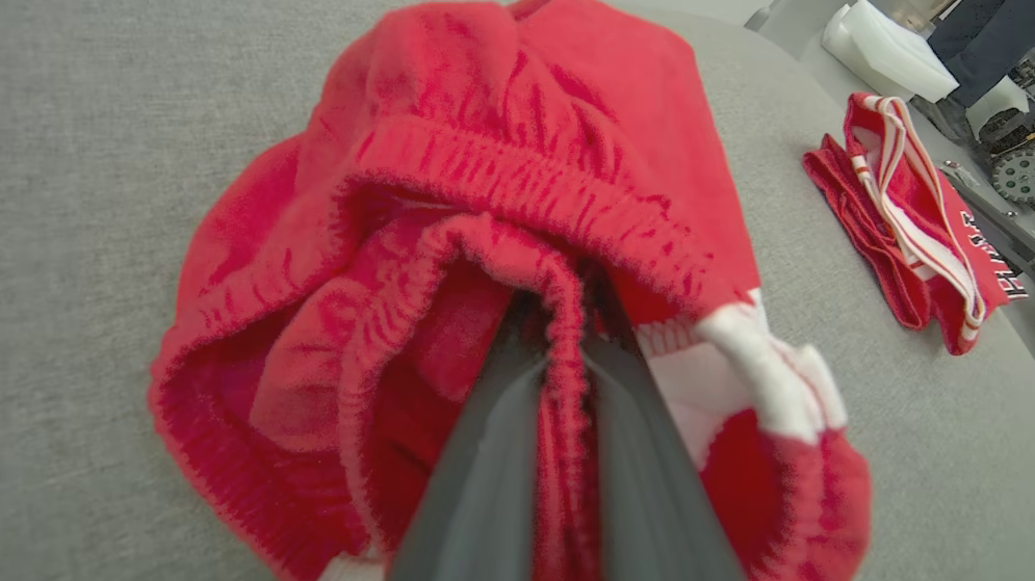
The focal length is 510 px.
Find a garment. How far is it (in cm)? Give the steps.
Pixel: (948, 282)
Opposite edges: (844, 125), (978, 331)
Span in the image = √((978 - 844)² + (331 - 125)²) = 246 px
Actual span ≈ 14.8 cm
Distance from the camera = focal length · actual span / span in the image = 510 · 14.8 / 246 = 30.7 cm
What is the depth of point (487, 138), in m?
0.085
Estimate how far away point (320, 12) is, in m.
0.222
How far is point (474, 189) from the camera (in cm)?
8.1
